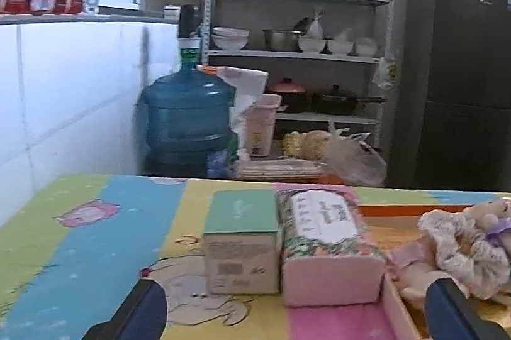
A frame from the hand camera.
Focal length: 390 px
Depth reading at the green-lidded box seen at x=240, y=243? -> Somewhere near 31.5 centimeters.
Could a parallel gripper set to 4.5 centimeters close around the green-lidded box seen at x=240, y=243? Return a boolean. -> false
